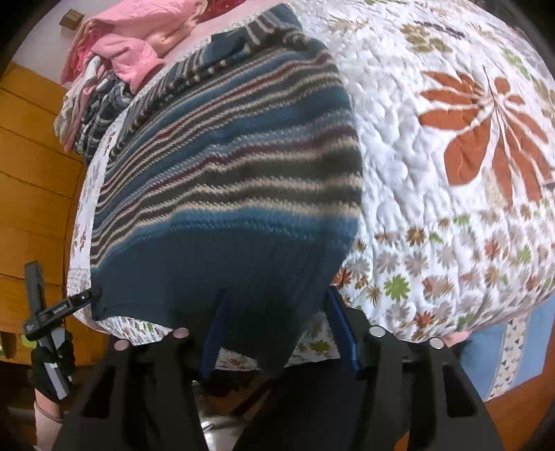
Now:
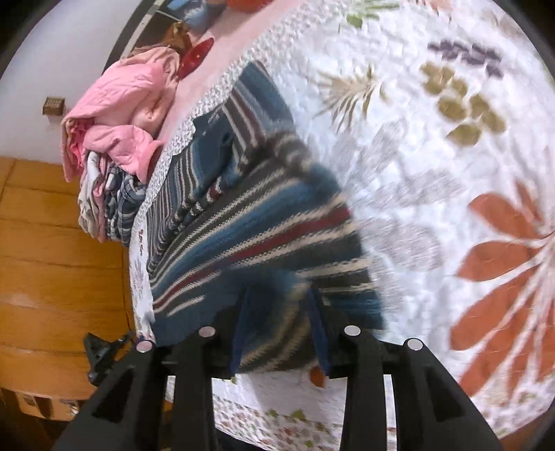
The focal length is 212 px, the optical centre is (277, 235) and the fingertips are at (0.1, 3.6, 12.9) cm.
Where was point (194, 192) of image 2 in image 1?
[197, 66]
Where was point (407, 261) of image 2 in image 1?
[375, 85]
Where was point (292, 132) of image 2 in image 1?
[301, 31]
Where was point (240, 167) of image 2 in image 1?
[250, 48]
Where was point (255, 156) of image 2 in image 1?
[266, 41]
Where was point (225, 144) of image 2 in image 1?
[239, 40]
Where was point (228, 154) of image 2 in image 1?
[240, 44]
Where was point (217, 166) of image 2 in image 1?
[226, 53]
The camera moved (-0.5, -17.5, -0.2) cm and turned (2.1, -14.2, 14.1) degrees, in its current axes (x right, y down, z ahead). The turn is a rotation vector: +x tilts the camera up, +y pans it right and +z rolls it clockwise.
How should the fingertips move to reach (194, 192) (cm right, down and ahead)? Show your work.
Same point in image 1: (197, 66)
Lens distortion: too large to triangulate
Depth ≈ 30.1 cm
Right of the camera ≈ -12.6 cm
Down from the camera ≈ -6.7 cm
From the fingertips = (right, down, depth) − fingertips = (-12.6, -6.7, 30.1) − (0.1, 3.6, 12.9) = (-12.7, -10.3, 17.2) cm
Is that point where the fingertips would close? no
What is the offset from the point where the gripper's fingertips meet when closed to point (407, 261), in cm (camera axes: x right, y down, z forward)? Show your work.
Same point in image 1: (375, 85)
Lens distortion: too large to triangulate
Depth ≈ 13.0 cm
Right of the camera ≈ 9.3 cm
Down from the camera ≈ 1.8 cm
From the fingertips = (right, down, depth) − fingertips = (9.3, 1.8, 13.0) − (0.1, 3.6, 12.9) = (9.2, -1.8, 0.1) cm
Is that point where the fingertips would close? no
